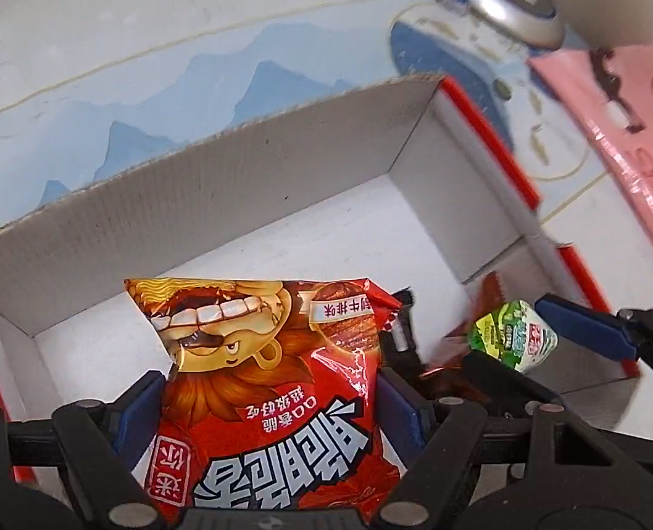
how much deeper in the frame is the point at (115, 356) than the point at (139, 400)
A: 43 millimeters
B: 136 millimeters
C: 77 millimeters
B: 136 millimeters
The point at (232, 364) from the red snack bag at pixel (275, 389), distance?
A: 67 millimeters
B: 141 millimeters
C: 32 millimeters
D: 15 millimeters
D: 15 millimeters
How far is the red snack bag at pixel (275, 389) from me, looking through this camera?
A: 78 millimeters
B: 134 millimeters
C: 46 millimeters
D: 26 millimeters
B: 134 millimeters
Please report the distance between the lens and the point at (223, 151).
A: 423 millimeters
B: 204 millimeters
B: 204 millimeters
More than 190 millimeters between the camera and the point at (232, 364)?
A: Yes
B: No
B: No
